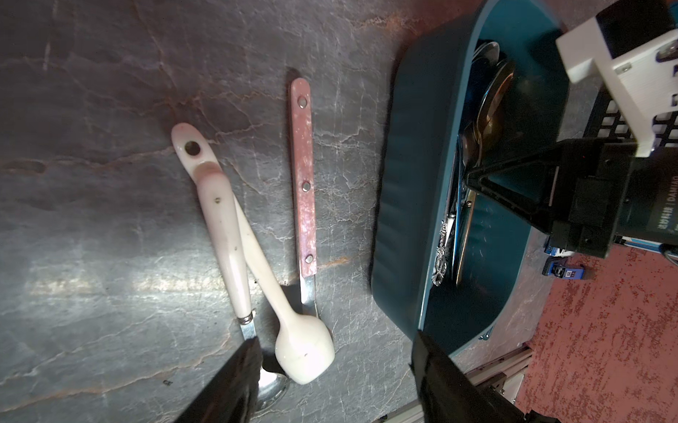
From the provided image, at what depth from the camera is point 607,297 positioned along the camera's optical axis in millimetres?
594

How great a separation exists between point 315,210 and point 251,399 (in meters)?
0.108

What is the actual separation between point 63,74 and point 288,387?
219mm

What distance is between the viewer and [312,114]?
0.506 ft

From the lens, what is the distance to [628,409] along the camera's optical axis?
556mm

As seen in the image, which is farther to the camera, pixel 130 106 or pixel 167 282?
pixel 167 282

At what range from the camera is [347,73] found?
16.1cm

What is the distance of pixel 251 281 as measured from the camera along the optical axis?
6.20 inches

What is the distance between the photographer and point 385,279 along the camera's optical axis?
193mm

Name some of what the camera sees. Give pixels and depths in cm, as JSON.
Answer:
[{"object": "pink-handled utensil", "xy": [304, 175], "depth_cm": 15.0}, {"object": "cream-handled spoon", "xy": [222, 220], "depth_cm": 12.4}, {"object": "white ceramic spoon", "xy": [305, 352], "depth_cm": 16.3}]

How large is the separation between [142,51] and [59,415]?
16.6 cm

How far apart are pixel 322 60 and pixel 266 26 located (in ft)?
0.117

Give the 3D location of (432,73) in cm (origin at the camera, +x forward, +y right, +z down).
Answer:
(14.5, 5.5, -7.6)

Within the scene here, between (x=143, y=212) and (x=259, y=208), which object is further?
(x=259, y=208)

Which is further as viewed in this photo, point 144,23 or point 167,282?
point 167,282

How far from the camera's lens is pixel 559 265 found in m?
0.539

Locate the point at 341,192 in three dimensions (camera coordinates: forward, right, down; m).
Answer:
(0.181, 0.001, -0.013)

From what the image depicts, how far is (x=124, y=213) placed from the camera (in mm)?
114
